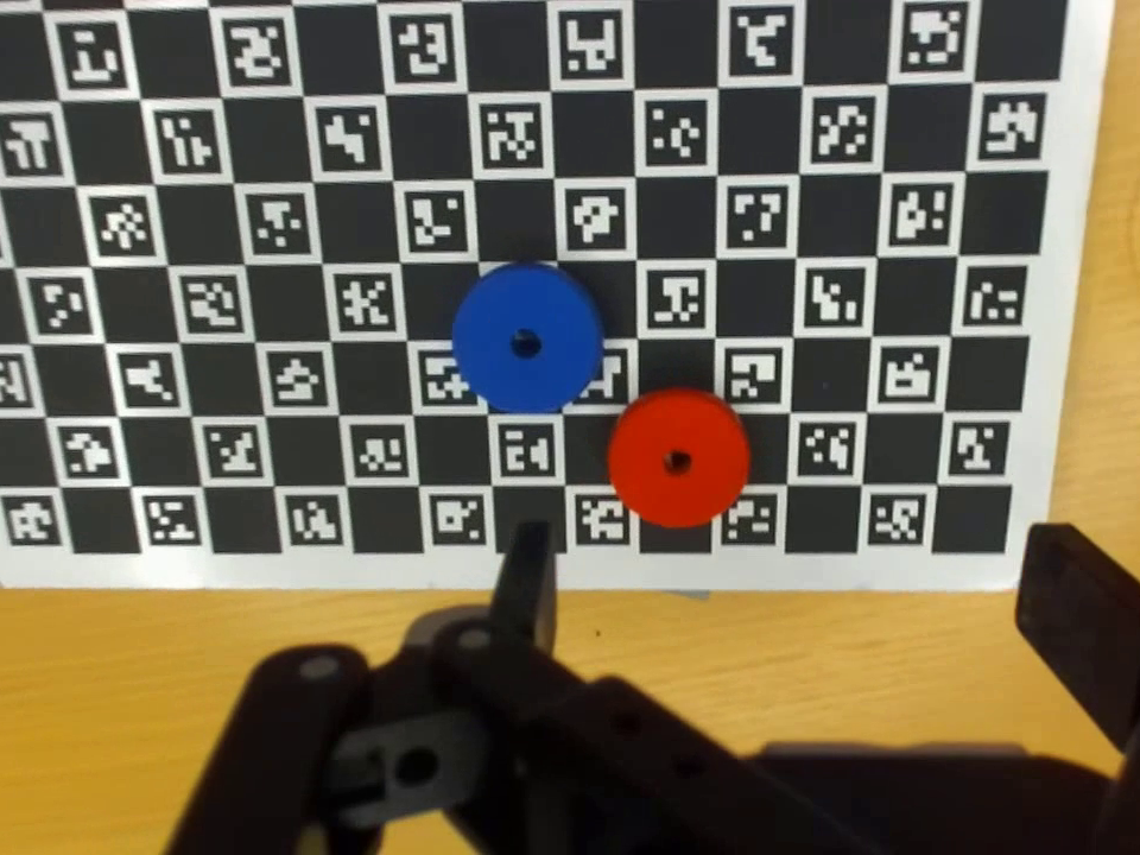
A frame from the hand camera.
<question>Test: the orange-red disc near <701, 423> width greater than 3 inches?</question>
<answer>No.</answer>
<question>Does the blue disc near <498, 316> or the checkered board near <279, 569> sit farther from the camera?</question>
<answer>checkered board</answer>
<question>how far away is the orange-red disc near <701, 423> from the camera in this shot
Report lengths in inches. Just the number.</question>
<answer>8.7</answer>
